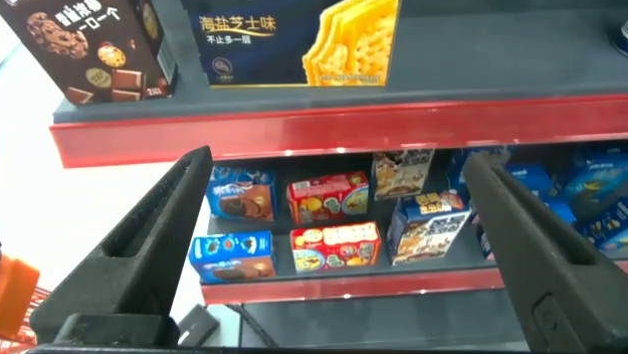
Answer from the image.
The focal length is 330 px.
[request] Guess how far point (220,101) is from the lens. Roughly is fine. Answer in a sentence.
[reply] Looking through the camera, point (220,101) is about 27 centimeters away.
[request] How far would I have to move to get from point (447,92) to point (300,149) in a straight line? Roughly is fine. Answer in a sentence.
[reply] In the real scene, point (447,92) and point (300,149) are separated by 13 centimeters, point to point.
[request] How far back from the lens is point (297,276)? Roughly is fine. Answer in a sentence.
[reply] Relative to the camera, point (297,276) sits at a depth of 59 centimeters.
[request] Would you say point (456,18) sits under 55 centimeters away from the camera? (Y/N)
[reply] Y
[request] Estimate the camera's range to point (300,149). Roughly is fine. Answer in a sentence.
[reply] Along the camera's viewing axis, point (300,149) is 28 centimeters out.
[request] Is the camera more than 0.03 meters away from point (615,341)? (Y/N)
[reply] Y
